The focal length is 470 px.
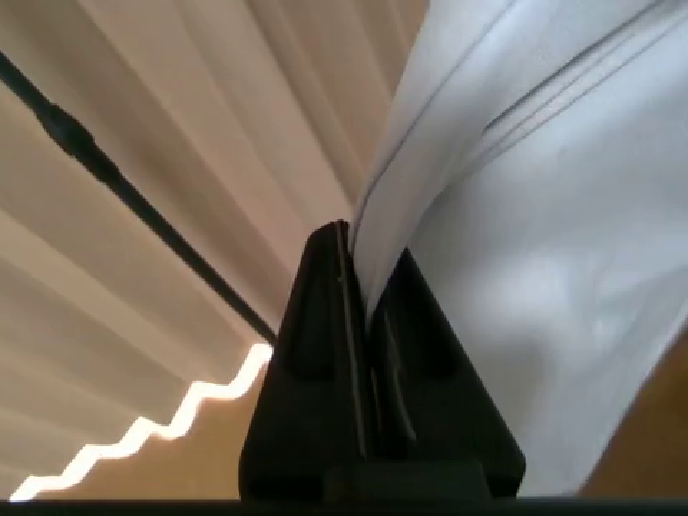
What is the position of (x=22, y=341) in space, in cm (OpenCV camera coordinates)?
(-60.5, 15.8, 84.1)

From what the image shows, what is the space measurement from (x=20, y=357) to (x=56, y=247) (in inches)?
12.03

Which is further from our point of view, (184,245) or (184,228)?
(184,228)

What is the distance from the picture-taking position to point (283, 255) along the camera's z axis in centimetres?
103.7

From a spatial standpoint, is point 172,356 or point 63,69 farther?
point 172,356

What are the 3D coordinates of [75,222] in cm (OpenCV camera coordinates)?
(-43.1, -5.7, 72.3)

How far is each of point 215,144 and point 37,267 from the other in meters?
0.365

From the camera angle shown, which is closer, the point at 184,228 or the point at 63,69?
the point at 63,69

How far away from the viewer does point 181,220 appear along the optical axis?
79.6cm

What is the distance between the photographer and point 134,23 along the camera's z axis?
0.616m

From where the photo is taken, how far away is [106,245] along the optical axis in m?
0.780

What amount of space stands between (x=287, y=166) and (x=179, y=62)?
0.776ft

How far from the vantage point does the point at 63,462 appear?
1197 mm

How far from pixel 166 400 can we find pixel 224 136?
2.377 ft

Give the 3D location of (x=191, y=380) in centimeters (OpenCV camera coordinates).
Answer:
(-38.9, 31.0, 116.7)

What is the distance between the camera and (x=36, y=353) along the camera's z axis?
2.863 ft

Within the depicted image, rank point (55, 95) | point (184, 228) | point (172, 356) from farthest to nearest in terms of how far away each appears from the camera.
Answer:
point (172, 356) → point (184, 228) → point (55, 95)

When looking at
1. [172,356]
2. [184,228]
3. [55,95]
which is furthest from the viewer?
[172,356]

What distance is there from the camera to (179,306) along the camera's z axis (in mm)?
953

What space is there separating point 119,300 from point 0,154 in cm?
32.7

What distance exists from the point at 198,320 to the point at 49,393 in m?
0.359

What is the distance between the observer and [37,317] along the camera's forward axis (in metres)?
0.832

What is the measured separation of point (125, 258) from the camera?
815 mm
